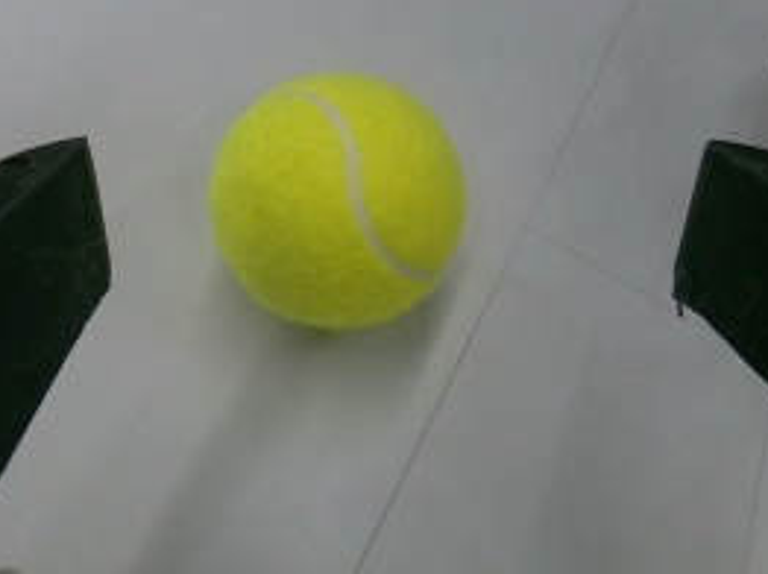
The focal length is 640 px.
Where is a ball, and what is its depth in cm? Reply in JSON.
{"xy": [341, 203], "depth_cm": 13.9}
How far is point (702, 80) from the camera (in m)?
0.271
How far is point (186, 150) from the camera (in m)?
0.210
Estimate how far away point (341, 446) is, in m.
0.171
